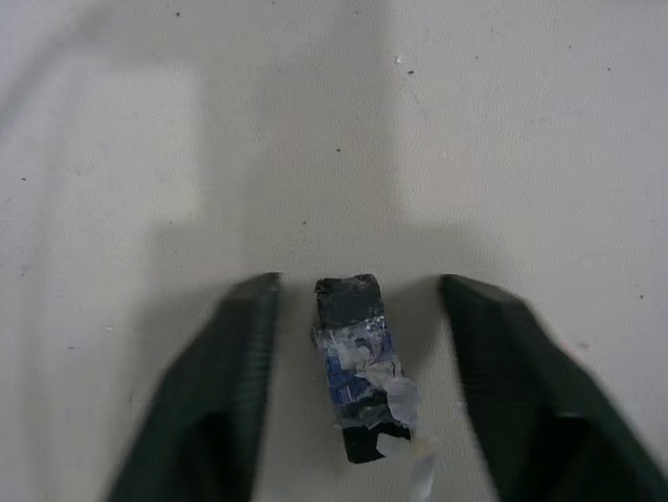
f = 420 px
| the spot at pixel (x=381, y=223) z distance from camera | 107 mm. |
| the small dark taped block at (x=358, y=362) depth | 87 mm. |
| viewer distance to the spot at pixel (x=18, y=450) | 95 mm. |
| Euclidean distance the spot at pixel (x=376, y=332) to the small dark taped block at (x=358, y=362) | 8 mm. |
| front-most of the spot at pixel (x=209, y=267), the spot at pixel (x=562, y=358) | The spot at pixel (x=562, y=358). |
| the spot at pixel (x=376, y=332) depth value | 89 mm. |
